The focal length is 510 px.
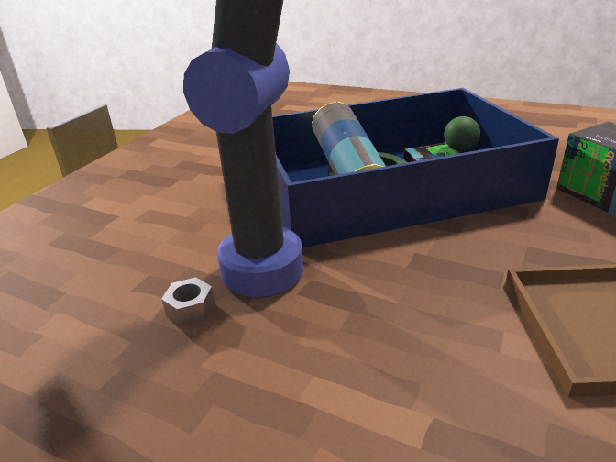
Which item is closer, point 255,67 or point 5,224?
point 255,67

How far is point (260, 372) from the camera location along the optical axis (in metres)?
0.396

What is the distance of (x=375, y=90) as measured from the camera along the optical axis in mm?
973

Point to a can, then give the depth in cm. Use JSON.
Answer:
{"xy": [344, 139], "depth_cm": 56.7}

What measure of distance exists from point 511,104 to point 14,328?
79.2 centimetres

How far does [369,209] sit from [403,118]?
232 mm

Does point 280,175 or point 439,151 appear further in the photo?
point 439,151

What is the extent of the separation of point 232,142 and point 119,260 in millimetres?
214

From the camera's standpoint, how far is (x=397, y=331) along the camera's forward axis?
42.7cm

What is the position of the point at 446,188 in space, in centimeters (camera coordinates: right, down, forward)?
(14.8, -4.5, 54.9)

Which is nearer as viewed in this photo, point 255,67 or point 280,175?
point 255,67

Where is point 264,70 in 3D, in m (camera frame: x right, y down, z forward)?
(-0.032, -0.119, 0.378)

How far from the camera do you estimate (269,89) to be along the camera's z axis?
38.6 cm

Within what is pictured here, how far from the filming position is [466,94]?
706 millimetres

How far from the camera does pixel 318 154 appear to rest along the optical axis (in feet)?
2.317

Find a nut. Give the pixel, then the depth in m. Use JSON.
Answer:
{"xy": [190, 308], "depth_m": 0.438}

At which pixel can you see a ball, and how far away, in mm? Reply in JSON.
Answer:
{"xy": [462, 134], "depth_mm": 621}

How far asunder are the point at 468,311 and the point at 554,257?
0.124m

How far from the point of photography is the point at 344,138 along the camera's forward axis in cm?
56.8

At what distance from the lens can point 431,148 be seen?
663mm
